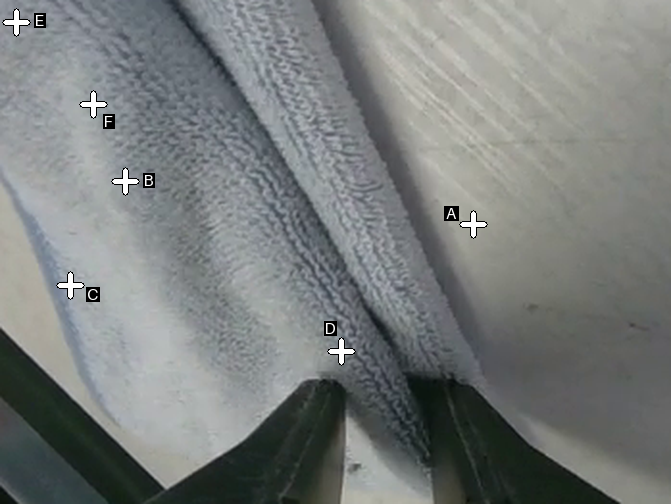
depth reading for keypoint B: 5.3 inches
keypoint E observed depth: 4.8 inches
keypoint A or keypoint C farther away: Keypoint C
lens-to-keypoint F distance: 5.0 inches
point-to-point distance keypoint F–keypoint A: 2.5 inches
